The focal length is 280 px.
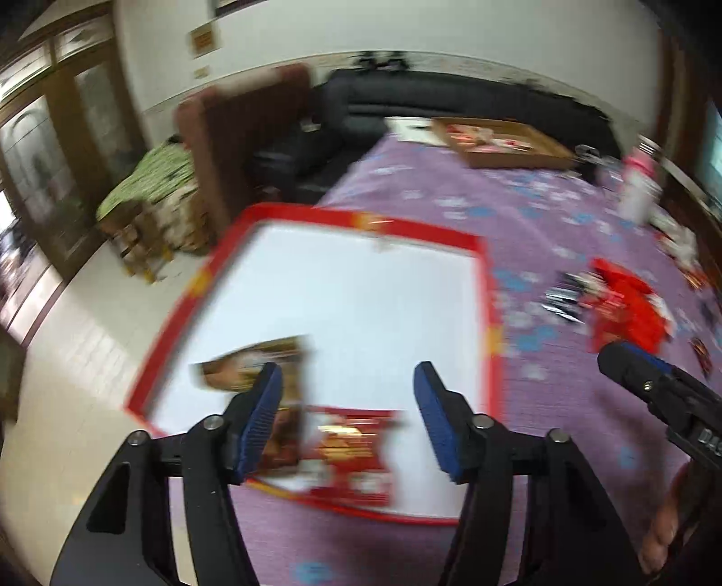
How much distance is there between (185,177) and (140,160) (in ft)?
5.344

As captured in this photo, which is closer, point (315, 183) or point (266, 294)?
point (266, 294)

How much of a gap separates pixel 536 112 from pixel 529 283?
4.752 ft

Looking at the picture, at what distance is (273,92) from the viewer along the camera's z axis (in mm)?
1133

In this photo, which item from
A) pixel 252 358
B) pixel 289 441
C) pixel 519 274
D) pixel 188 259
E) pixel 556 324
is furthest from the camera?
pixel 188 259

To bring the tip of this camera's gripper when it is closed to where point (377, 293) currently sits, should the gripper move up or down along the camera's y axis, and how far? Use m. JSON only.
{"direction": "up", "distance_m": 0.037}

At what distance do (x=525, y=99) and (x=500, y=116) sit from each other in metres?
0.201

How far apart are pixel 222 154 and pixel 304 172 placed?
0.395 meters

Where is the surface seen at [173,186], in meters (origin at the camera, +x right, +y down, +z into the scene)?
(-1.037, -0.652, 1.337)

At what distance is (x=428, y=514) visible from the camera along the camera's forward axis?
132 millimetres

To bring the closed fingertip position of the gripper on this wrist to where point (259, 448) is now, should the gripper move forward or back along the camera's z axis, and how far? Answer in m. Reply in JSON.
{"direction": "back", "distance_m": 0.054}

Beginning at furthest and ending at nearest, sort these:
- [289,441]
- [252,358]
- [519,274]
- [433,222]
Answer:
[433,222] → [519,274] → [252,358] → [289,441]

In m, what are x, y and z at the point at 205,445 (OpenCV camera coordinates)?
(-0.039, 0.041, 0.061)

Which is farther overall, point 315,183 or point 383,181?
point 315,183

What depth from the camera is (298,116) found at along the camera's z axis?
141.1 cm

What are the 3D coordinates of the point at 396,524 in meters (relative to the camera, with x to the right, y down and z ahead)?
(0.031, 0.143, 0.129)

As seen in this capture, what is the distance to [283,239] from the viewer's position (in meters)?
0.303

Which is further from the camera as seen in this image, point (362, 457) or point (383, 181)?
point (383, 181)

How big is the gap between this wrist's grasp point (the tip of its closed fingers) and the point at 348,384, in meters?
0.070

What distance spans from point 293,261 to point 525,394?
25.0 centimetres

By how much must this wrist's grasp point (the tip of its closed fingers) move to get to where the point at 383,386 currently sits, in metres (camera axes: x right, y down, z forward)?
(0.026, 0.031, 0.062)

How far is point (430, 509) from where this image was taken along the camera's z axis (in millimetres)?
134

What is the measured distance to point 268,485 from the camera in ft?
0.476

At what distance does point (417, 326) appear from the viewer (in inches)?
8.94

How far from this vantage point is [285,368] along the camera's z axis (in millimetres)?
175

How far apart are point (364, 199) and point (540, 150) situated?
52.4 cm

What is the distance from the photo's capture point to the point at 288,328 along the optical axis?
0.745ft
